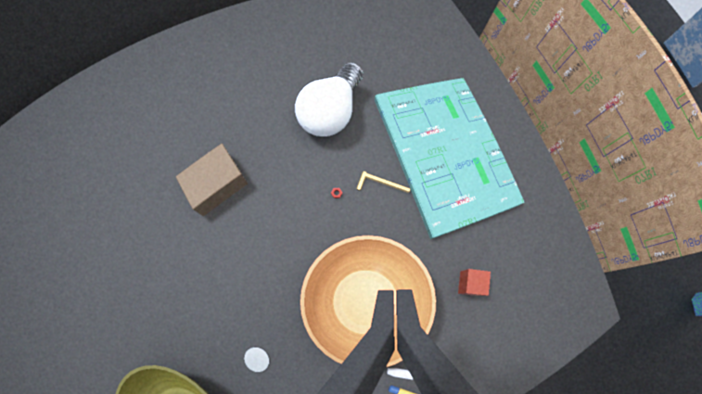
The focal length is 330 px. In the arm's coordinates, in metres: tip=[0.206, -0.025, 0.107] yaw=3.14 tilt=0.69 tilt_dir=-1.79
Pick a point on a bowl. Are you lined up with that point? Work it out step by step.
Bowl: at (354, 288)
Where the gripper would land, going straight down: (364, 300)
Error right in the picture ≈ -0.009 m
Error up in the picture ≈ 0.011 m
Picture right, in the arm's axes = (cos(yaw), sin(yaw)) = (cos(3.14), sin(3.14)) = (-1.000, 0.002)
Picture up, in the arm's axes = (-sin(yaw), cos(yaw)) = (-0.002, -1.000)
Move = error right × picture right + error up × picture up = -0.009 × (-1.000, 0.002) + 0.011 × (-0.002, -1.000) = (0.009, -0.011) m
Goal = tip + move = (0.206, -0.025) + (0.009, -0.011) = (0.215, -0.036) m
Distance to move = √(0.009² + (-0.011)²) = 0.014 m
Lined up (within 0.02 m)? 0.014 < 0.02, so yes
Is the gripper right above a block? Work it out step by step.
Block: at (474, 282)
Where the gripper would land, going straight down: (364, 300)
Error right in the picture ≈ 0.104 m
Error up in the picture ≈ 0.014 m
Picture right, in the arm's axes = (cos(yaw), sin(yaw)) = (cos(3.14), sin(3.14)) = (-1.000, 0.002)
Picture up, in the arm's axes = (-sin(yaw), cos(yaw)) = (-0.002, -1.000)
Move = error right × picture right + error up × picture up = 0.104 × (-1.000, 0.002) + 0.014 × (-0.002, -1.000) = (-0.104, -0.014) m
Goal = tip + move = (0.206, -0.025) + (-0.104, -0.014) = (0.102, -0.039) m
Distance to move = √((-0.104)² + (-0.014)²) = 0.105 m
Lined up (within 0.02 m)? 0.105 ≥ 0.02, so no
